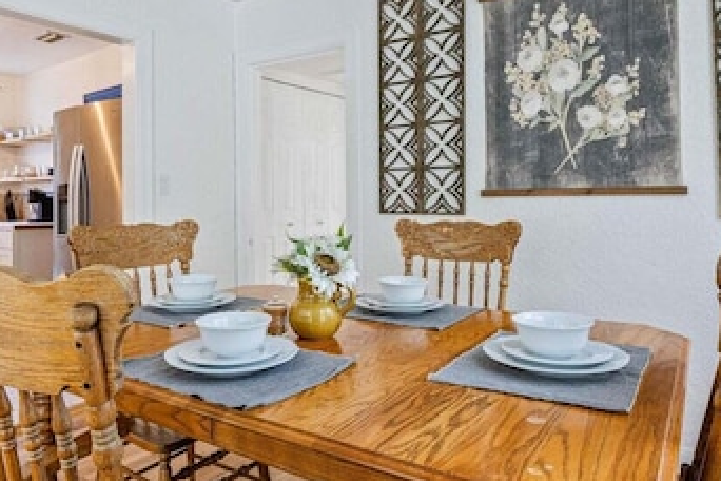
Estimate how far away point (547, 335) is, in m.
1.09
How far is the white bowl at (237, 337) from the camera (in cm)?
111.5
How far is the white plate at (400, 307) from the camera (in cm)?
168.1
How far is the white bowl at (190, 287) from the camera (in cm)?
174.6
